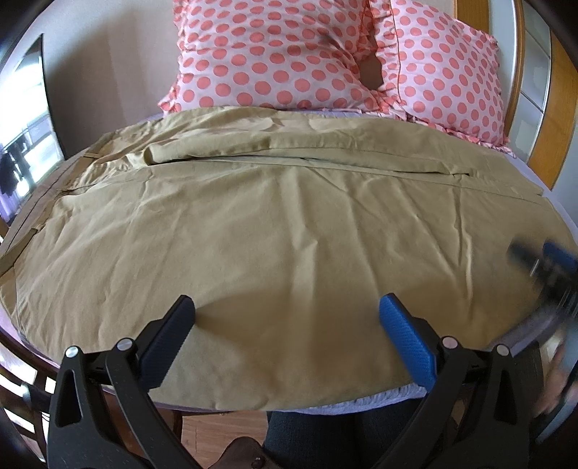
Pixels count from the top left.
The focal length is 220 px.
Please verify whether the lens is less than 4.2 centimetres from the point at (275, 344). Write 1 for yes and 0 for no.

0

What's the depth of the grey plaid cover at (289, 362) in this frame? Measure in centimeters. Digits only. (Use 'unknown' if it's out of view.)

unknown

Distance of the point at (234, 336) relative to the point at (137, 260)? Measure in centimeters. Digits only.

9.3

Point to any polka-dot pillows, then give the depth in centimeters. (Use 'unknown' if it's out of view.)

(275, 61), 31.9 centimetres

